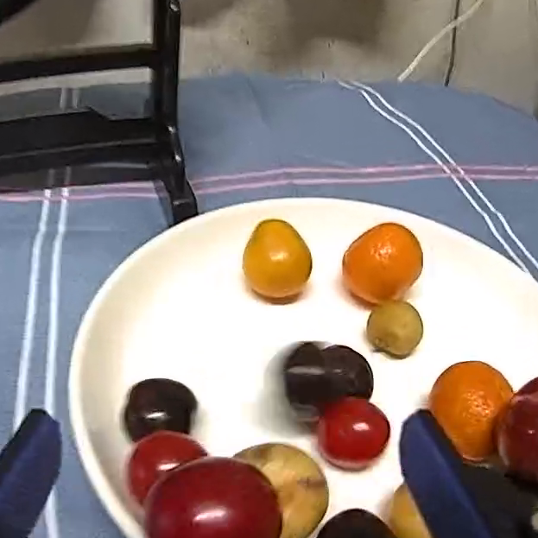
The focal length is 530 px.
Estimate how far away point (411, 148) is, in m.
0.426
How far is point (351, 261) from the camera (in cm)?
27.7
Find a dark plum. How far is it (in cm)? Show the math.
Location: (328, 376)
Edges: (283, 389), (365, 359)
Size in pixels = sqrt((365 - 283)^2 + (389 - 359)^2) = 87 px
Actual size: about 3.8 cm
Distance = focal length * actual size / size in pixels = 530 * 3.8 / 87 = 23.1 cm
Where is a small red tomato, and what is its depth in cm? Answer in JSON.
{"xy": [354, 434], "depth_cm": 19.8}
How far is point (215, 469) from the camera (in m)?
0.148
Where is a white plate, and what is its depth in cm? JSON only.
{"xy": [125, 322], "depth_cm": 24.6}
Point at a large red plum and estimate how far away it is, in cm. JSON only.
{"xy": [213, 529], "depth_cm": 13.4}
